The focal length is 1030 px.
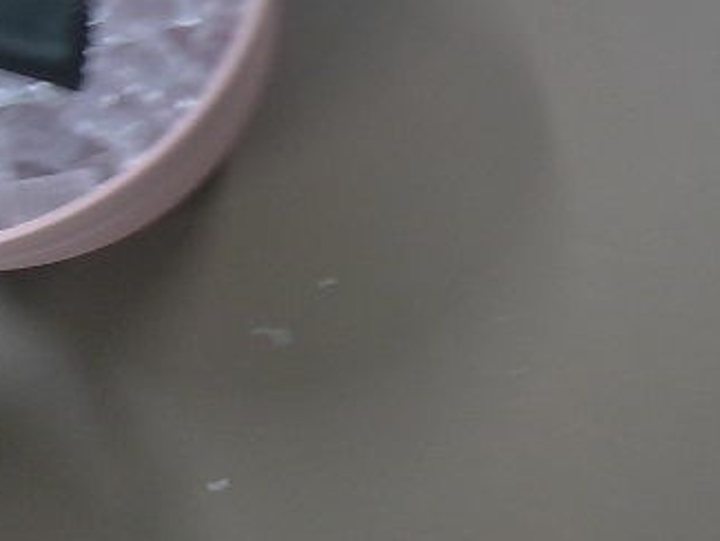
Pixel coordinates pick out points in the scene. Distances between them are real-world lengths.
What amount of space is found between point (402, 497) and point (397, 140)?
13.1 centimetres

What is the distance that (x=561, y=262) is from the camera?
364 mm

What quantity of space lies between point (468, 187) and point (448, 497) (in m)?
0.11

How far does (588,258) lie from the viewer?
1.191 feet

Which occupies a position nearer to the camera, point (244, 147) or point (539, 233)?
point (539, 233)

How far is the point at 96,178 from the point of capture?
13.61 inches

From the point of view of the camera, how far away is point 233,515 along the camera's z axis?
0.35 metres

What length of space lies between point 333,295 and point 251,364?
37 millimetres

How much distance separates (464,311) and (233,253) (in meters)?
0.09

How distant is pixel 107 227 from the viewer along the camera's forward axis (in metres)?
0.32

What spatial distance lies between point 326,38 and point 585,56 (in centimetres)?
10.1

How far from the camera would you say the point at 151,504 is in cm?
35.9

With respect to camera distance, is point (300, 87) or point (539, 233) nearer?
point (539, 233)

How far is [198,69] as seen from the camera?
0.35m

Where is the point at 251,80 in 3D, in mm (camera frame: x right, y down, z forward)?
(-33, -58, 320)

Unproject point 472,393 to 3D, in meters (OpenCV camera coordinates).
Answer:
(0.039, 0.042, 0.354)

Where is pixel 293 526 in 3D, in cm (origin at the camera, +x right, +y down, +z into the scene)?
(-2.2, 8.5, 35.0)

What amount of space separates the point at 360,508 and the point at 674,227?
0.486ft

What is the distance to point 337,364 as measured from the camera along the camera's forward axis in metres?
0.36

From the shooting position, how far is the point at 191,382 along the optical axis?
1.213 feet

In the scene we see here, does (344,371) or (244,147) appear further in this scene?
(244,147)
